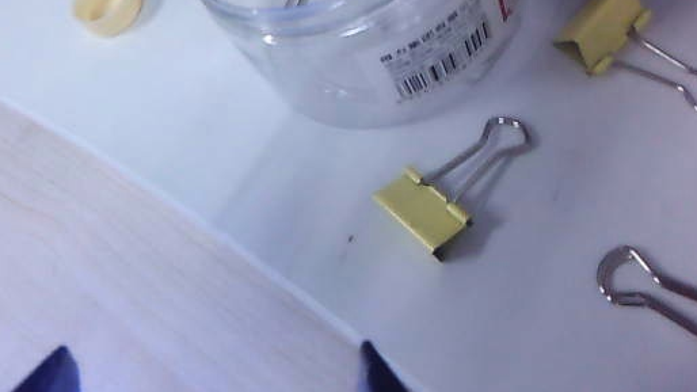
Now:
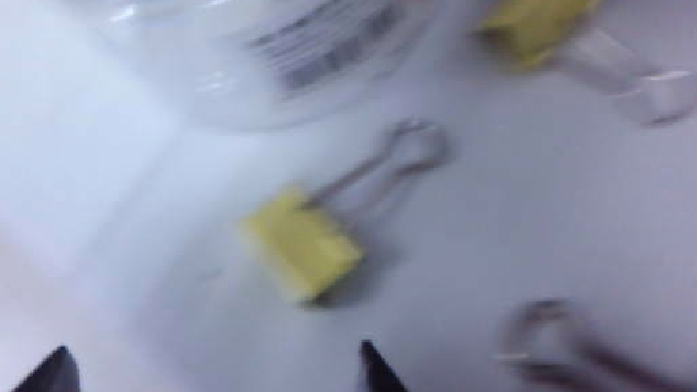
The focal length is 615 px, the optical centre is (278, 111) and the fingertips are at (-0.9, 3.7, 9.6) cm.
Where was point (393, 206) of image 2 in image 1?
[492, 182]
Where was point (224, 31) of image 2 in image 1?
[355, 54]
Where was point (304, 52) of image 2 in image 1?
[415, 65]
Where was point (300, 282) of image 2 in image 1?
[421, 242]
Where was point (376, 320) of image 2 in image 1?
[486, 268]
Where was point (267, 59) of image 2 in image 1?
[386, 72]
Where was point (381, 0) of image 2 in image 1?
[474, 24]
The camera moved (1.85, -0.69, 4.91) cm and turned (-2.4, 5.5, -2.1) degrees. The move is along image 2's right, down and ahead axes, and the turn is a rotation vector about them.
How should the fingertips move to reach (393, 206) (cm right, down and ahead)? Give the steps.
Match in image 1: (492, 182)
Lens distortion: small
Corrected for the turn = (492, 182) rotated by (2.4, -5.5, 2.1) degrees = (425, 161)
Disparity in y = 161 - 206 = -45 px
Pixels from centre = 161 - 111 = 50 px
Depth = (focal length × move down - pixels from centre × move ahead) / disparity = (615 × (-0.69) - 50 × 4.91) / (-45) = (-424.35 - 245.5) / (-45) = -669.85 / (-45) = 14.9 cm
Right of the camera = (x - centre x) × depth / focal length = (393 - 278) × 14.9 / 615 = 2.8 cm
Down from the camera = (y - centre y) × depth / focal length = (206 - 111) × 14.9 / 615 = 2.3 cm
Offset = (right, down, depth) - fingertips = (2.8, 2.3, 14.9) - (-0.9, 3.7, 9.6) = (3.7, -1.4, 5.3) cm
Between the fingers? no
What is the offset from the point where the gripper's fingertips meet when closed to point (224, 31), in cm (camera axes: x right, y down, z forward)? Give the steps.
Match in image 1: (355, 54)
Lens distortion: small
Corrected for the turn = (355, 54) rotated by (2.4, -5.5, 2.1) degrees = (298, 30)
Disparity in x = 298 - 224 = 74 px
Pixels from centre = 298 - 278 = 20 px
Depth = (focal length × move right - pixels from centre × move ahead) / disparity = (615 × 1.85 - 20 × 4.91) / 74 = (1137.75 - 98.2) / 74 = 1039.55 / 74 = 14.0 cm
Right of the camera = (x - centre x) × depth / focal length = (224 - 278) × 14.0 / 615 = -1.2 cm
Down from the camera = (y - centre y) × depth / focal length = (31 - 111) × 14.0 / 615 = -1.8 cm
Offset = (right, down, depth) - fingertips = (-1.2, -1.8, 14.0) - (-0.9, 3.7, 9.6) = (-0.3, -5.5, 4.4) cm
Between the fingers? no
